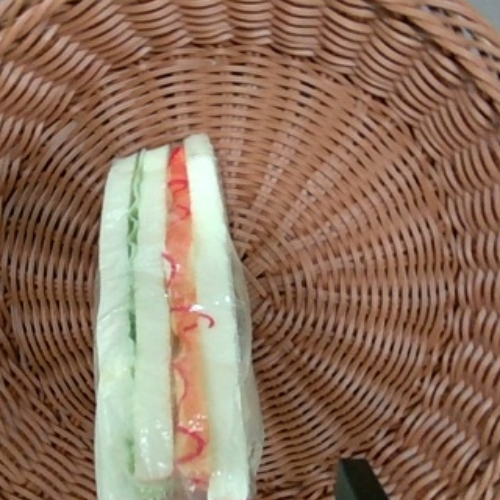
- In the image, should the sandwich move up or down to reach the reddish-brown wicker basket near x=453, y=174?
- Up
- Need to move the gripper away from the reddish-brown wicker basket near x=453, y=174 — which way sideways should it go?
- Left
- Please say whether the sandwich appears left or right of the reddish-brown wicker basket near x=453, y=174 in the photo.
- Left
